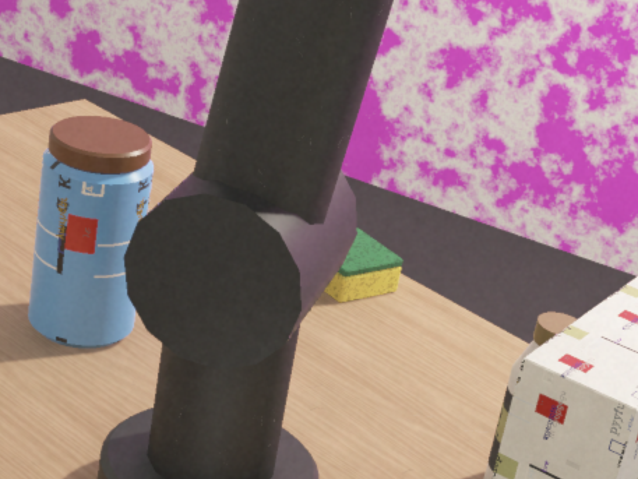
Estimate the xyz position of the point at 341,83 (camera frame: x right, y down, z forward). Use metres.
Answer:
(0.011, -0.079, 0.789)

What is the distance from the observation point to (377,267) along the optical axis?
1218mm

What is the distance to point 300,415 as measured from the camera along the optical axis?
105.4 centimetres

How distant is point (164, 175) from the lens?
138.0 centimetres

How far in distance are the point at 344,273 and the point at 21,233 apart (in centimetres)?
25.9

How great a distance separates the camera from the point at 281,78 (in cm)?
78.2

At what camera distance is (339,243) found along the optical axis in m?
0.871

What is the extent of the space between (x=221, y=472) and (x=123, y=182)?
0.237 m

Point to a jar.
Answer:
(88, 229)

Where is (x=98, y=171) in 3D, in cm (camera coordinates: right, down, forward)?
(-14.5, -4.5, 102.6)

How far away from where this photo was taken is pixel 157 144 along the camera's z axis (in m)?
1.441

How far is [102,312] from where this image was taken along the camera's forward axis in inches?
42.18

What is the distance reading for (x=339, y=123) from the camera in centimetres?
80.3
